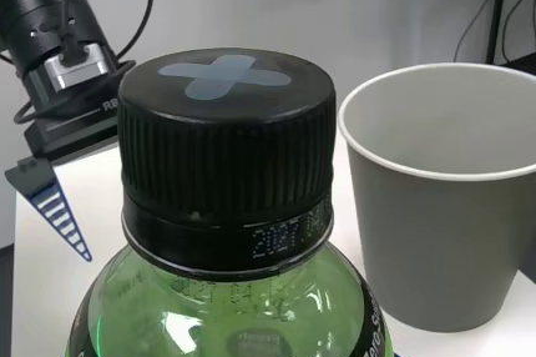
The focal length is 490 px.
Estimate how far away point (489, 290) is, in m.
0.488
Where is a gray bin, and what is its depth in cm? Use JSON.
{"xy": [449, 210], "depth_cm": 40.7}
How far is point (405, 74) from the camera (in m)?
0.535
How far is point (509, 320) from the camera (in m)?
0.529
